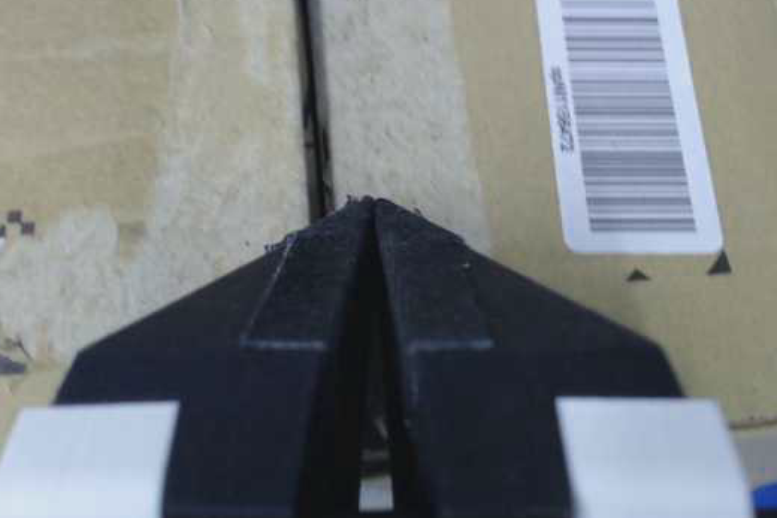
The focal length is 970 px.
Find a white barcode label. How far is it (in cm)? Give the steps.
Position in the image: (629, 114)
Edges: (551, 129), (698, 112)
Apparent size = √((698 − 551)² + (129 − 112)²) = 148 px
Physical size ≈ 2.7 cm
Depth = focal length × physical size ÷ apparent size = 970 × 2.7 ÷ 148 = 17.7 cm
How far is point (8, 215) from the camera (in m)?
0.16
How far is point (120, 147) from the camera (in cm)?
16.7
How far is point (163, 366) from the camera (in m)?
0.09
